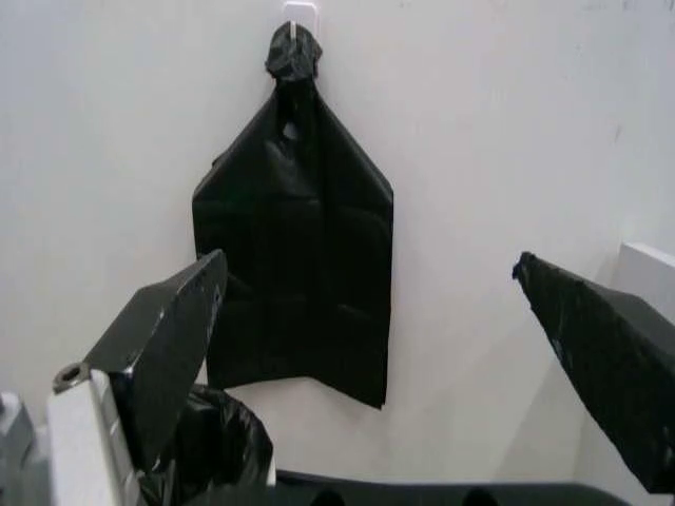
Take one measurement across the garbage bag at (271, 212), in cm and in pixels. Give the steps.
Real span ≈ 28.7 cm
Opposite edges: (193, 210), (392, 217)
Span in pixels = √((392 − 193)² + (217 − 210)²) = 199 px
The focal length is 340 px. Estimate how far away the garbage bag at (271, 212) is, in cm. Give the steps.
Depth = focal length × real span ÷ span in pixels = 340 × 28.7 ÷ 199 = 49.0 cm
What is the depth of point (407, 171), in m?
0.502
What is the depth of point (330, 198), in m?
0.496
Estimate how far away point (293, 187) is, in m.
0.498
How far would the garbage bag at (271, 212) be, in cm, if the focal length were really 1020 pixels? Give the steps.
Depth = focal length × real span ÷ span in pixels = 1020 × 28.7 ÷ 199 = 147.1 cm
